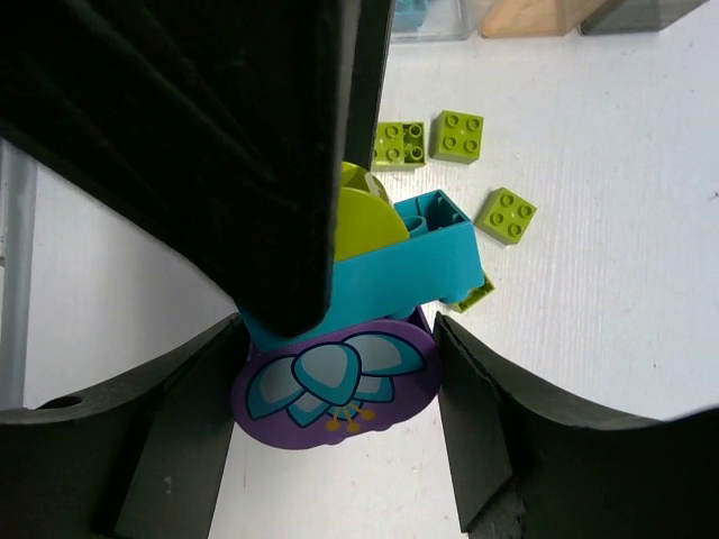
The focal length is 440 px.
(1) When you look at this picture and think about how far things are from the camera, which would you say is nearer, the teal-blue lego @ 380,283 or the lime-green lego @ 455,140?
Solution: The teal-blue lego is the nearer one.
(2) Would a 5 cm slot accommodate the lime-green lego @ 455,140 widthwise? Return a boolean.
Solution: True
